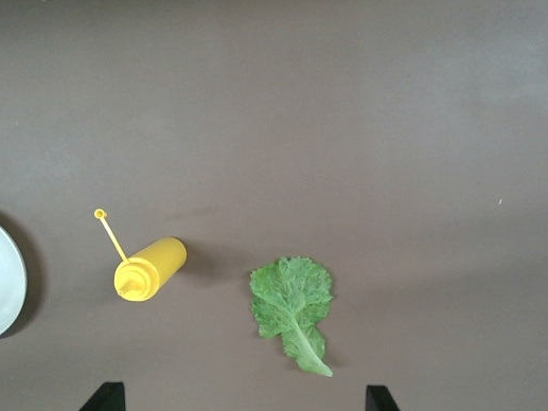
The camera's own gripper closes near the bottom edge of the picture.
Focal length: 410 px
the leaf depth estimate:
55.1 cm
the leaf lateral side vs the fingertips:
Right
